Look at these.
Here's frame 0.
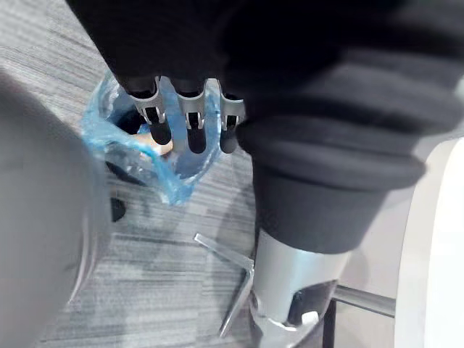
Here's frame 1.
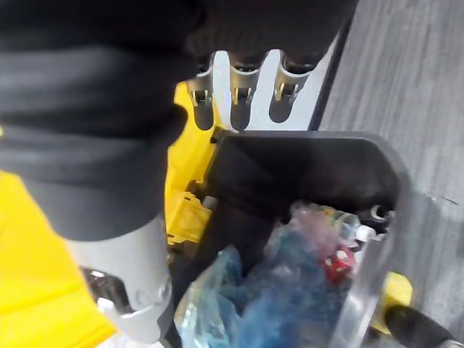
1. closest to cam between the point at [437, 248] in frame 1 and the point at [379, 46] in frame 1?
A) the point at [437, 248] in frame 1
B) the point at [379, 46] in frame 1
A
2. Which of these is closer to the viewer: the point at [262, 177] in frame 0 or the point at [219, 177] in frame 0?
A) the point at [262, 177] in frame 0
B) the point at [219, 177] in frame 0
A
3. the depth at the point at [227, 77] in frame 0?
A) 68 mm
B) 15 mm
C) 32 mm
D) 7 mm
A
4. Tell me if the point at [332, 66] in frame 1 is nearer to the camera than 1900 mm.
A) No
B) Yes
B
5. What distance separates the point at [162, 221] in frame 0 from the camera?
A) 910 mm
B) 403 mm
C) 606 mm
C
